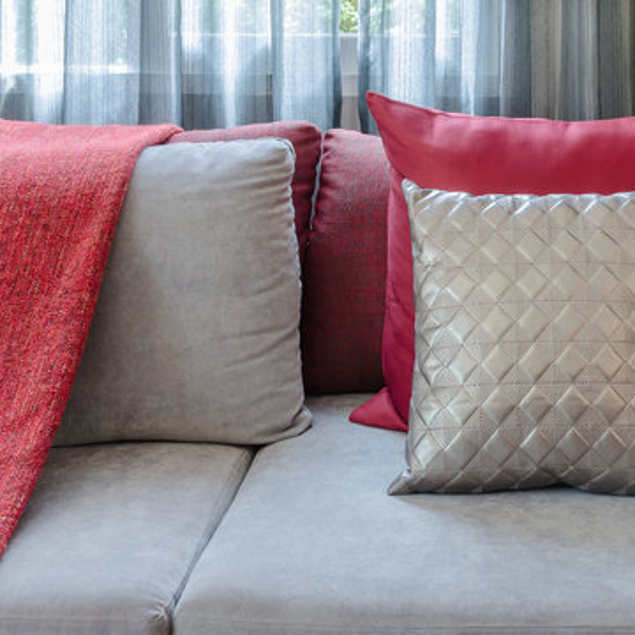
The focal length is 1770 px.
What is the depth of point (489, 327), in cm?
260.2
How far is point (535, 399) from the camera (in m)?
2.572
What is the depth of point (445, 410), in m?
2.606
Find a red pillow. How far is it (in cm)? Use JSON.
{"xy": [556, 171], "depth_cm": 278.9}
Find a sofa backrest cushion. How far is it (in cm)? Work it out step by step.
Location: (198, 306)
Opposite edges: (166, 440), (233, 143)
Size in pixels = sqrt((233 - 166)**2 + (440 - 143)**2) = 304 px
Physical size ~ 48.4 cm
Depth = focal length * physical size / size in pixels = 1770 * 48.4 / 304 = 281.8 cm
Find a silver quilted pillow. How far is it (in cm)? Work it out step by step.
Location: (552, 344)
Opposite edges: (517, 196), (584, 489)
Size in pixels = sqrt((584 - 517)**2 + (489 - 196)**2) = 301 px
Physical size ~ 44.2 cm
Depth = focal length * physical size / size in pixels = 1770 * 44.2 / 301 = 259.9 cm
